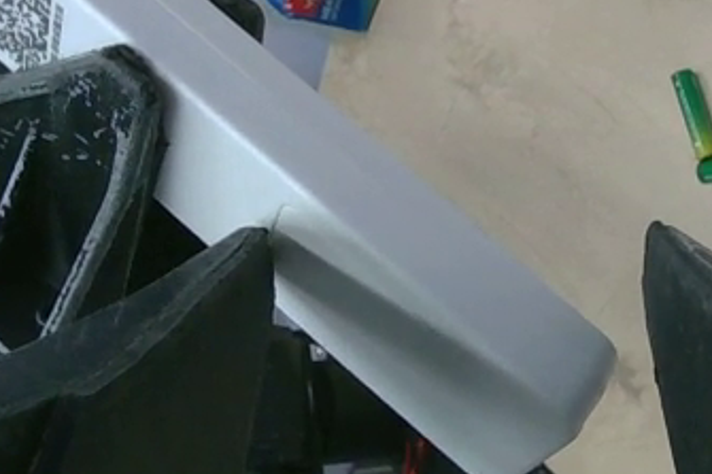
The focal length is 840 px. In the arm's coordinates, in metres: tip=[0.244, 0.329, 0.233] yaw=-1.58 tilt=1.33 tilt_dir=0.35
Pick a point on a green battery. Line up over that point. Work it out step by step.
Green battery: at (700, 130)
Where the gripper would land: (457, 245)
Gap right in the image ≈ -0.109 m, ignoring height (the point only appears right of the landing spot because of the viewpoint)
Gap up in the image ≈ 0.081 m
Image right, in the arm's axes = (cos(yaw), sin(yaw)) = (cos(-1.58), sin(-1.58)) = (-0.009, -1.000)
Image up, in the arm's axes = (-sin(yaw), cos(yaw)) = (1.000, -0.009)
Move = gap right × image right + gap up × image up = -0.109 × (-0.009, -1.000) + 0.081 × (1.000, -0.009) = (0.082, 0.108) m
Goal = tip + move = (0.244, 0.329) + (0.082, 0.108) = (0.326, 0.437) m
Distance to move = √(0.082² + 0.108²) = 0.136 m
Lined up before moving (within 0.02 m)? 0.136 ≥ 0.02, so no
